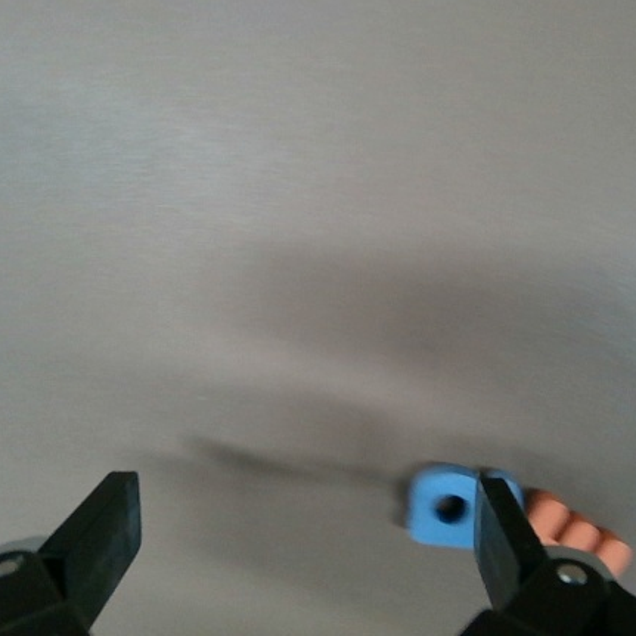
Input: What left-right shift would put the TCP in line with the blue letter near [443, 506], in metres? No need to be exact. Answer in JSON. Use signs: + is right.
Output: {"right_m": 0.04}
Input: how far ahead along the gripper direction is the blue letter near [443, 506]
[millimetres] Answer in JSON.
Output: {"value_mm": 17}
